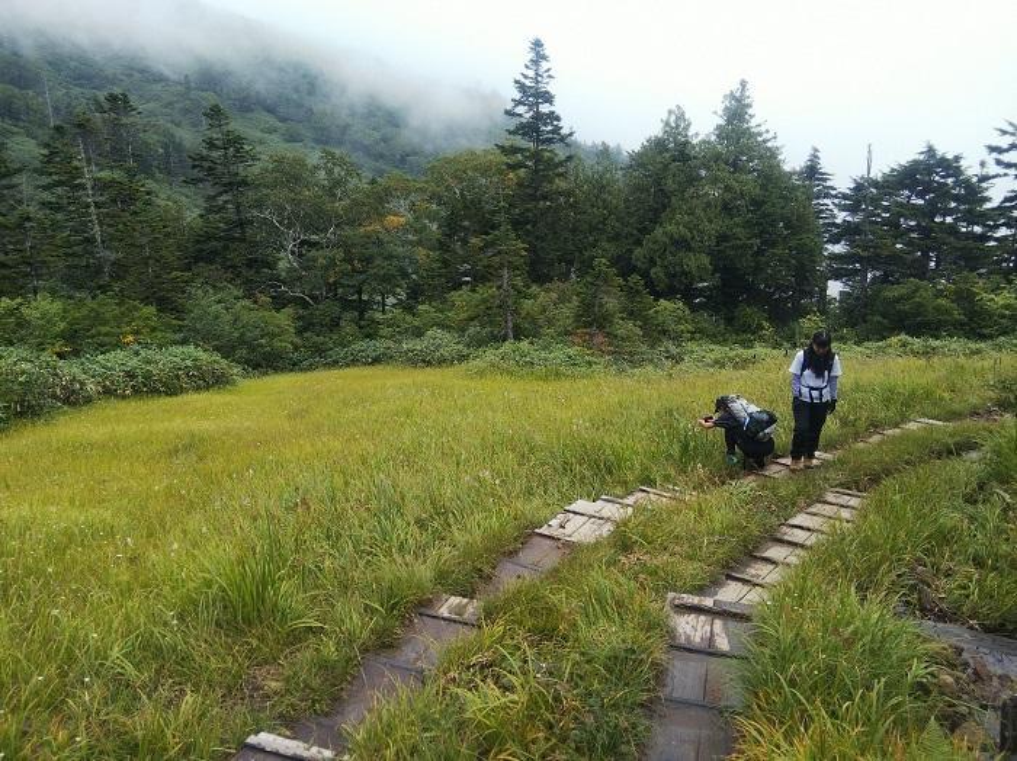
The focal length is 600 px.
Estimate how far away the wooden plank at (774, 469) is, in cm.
616.4
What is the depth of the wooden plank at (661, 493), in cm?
531.6
